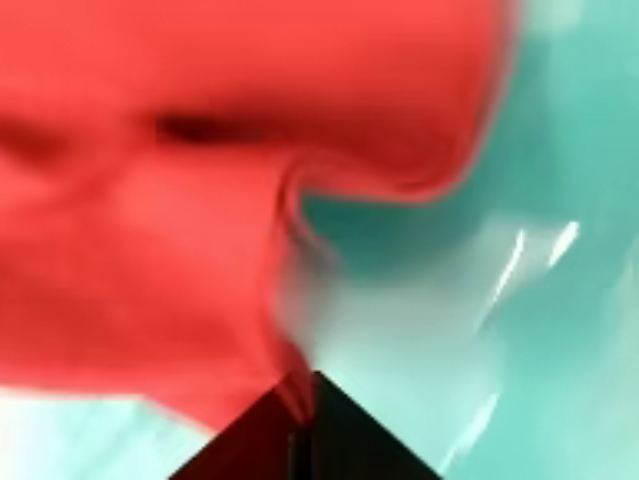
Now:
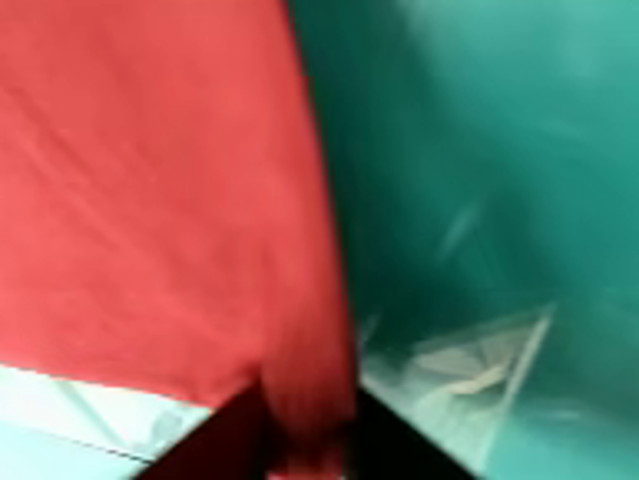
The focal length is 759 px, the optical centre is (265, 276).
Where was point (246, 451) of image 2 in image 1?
on the gripper
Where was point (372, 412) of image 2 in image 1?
on the gripper
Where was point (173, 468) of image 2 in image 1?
on the gripper
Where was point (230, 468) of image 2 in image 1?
on the gripper
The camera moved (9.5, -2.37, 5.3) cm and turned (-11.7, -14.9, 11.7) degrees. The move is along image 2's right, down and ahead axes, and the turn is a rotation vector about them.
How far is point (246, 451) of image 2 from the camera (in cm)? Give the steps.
Match in image 1: it moves with the camera, so can't triangulate
Depth by eye ≈ 12.5 cm
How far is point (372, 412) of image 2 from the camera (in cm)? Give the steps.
Match in image 1: it moves with the camera, so can't triangulate
Depth by eye ≈ 14.1 cm
